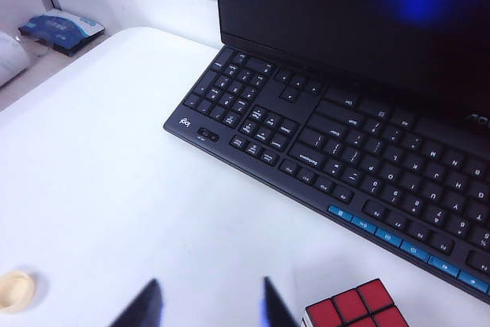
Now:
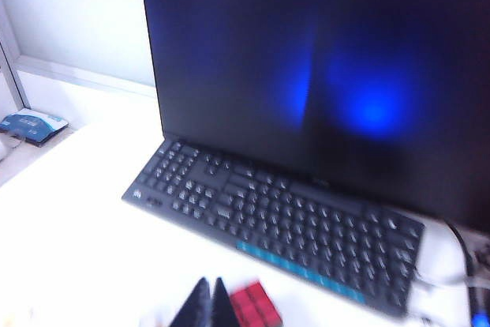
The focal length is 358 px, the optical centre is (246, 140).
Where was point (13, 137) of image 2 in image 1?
[39, 43]
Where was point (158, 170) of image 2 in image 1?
[214, 90]
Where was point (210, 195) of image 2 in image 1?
[288, 129]
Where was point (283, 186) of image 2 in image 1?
[405, 123]
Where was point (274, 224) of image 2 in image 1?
[392, 182]
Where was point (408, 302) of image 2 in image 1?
out of view
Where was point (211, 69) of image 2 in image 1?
out of view
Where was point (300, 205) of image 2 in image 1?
[434, 155]
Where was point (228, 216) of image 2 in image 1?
[315, 163]
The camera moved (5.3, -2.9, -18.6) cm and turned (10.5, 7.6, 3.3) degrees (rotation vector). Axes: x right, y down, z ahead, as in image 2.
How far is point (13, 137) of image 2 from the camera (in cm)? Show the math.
Match in image 1: (39, 43)
Lens distortion: small
Corrected for the turn = (39, 43) rotated by (-10.5, -7.6, -3.3) degrees = (-26, 119)
Parallax in x = -26 - 13 = -39 px
Pixels from centre = -26 - 246 = -272 px
Depth = (focal length * move right - pixels from centre * move ahead) / parallax = (358 * 5.3 - (-272) * (-18.6)) / (-39) = (1897.4 - 5059.2) / (-39) = -3161.8 / (-39) = 81.1 cm
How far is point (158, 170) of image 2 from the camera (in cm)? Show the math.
Match in image 1: (214, 90)
Lens distortion: small
Corrected for the turn = (214, 90) rotated by (-10.5, -7.6, -3.3) degrees = (165, 159)
Parallax in y = 159 - 170 = -11 px
Pixels from centre = 159 - 140 = 19 px
Depth = (focal length * move down - pixels from centre * move ahead) / parallax = (358 * (-2.9) - 19 * (-18.6)) / (-11) = (-1038.2 - (-353.4)) / (-11) = -684.8 / (-11) = 62.3 cm
